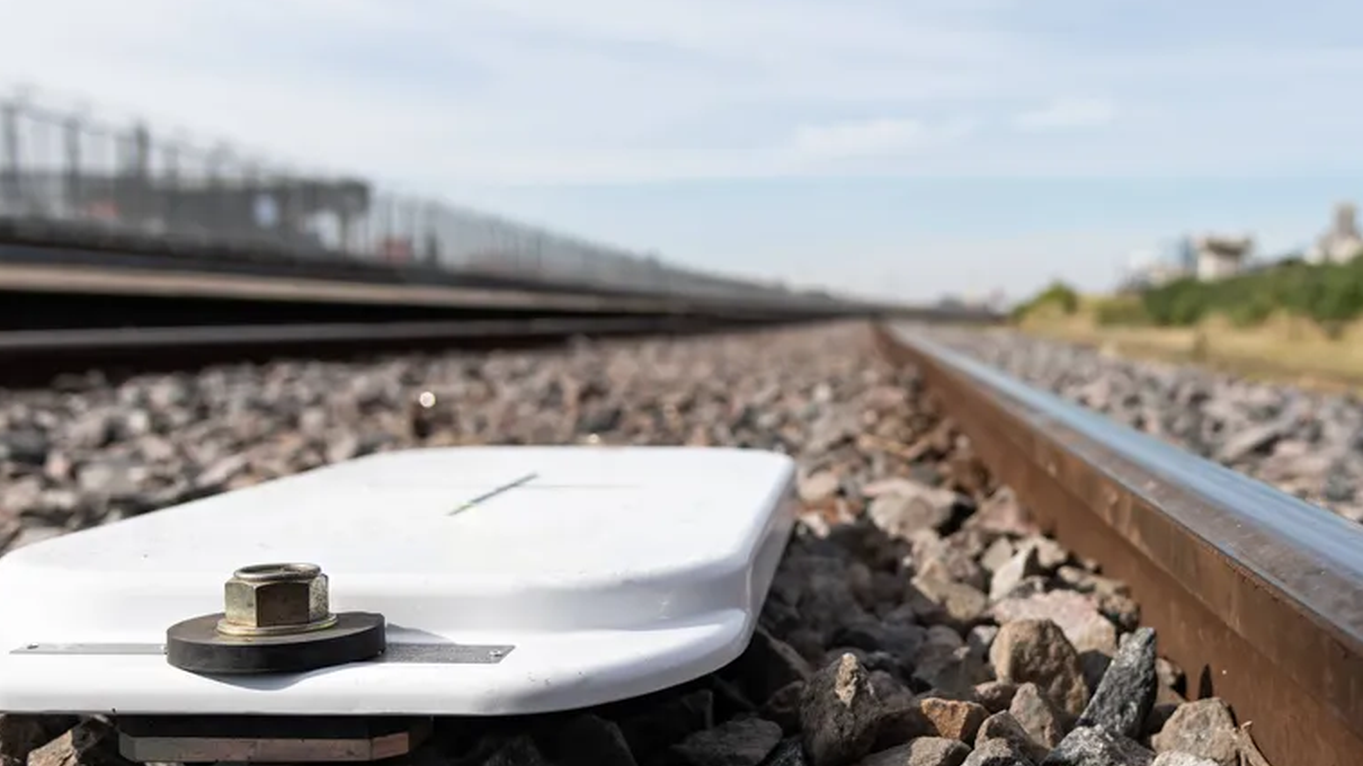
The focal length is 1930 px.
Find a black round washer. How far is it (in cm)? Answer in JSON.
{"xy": [276, 650], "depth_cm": 48.1}
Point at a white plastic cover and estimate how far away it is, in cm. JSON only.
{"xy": [407, 558], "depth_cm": 55.2}
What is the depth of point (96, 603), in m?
0.514
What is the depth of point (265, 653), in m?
0.480
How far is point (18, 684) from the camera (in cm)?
49.1
